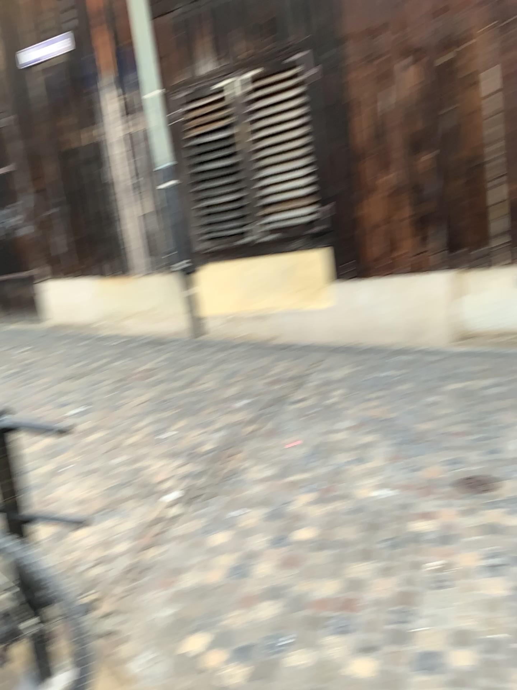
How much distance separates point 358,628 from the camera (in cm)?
209

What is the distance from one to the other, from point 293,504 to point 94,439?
5.67 ft

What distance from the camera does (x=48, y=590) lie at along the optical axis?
167 cm

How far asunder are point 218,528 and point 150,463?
37.0 inches

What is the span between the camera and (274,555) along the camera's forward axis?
2596mm

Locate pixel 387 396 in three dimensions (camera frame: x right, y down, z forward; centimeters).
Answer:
(99, 41, 444)

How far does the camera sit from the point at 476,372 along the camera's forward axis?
4.71 meters

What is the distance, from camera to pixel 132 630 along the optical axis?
7.35 ft

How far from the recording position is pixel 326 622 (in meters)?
2.14

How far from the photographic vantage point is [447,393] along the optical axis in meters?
4.31

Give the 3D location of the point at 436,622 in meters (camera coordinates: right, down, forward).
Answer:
(0.63, 1.00, 2.06)

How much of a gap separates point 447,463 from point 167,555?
1612 millimetres

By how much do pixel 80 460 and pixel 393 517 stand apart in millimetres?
2043

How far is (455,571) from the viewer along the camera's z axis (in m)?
2.32

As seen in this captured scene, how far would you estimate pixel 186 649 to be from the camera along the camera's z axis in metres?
2.11

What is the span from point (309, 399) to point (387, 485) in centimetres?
158

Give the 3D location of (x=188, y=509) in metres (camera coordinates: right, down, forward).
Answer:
(-0.38, 0.89, 3.09)
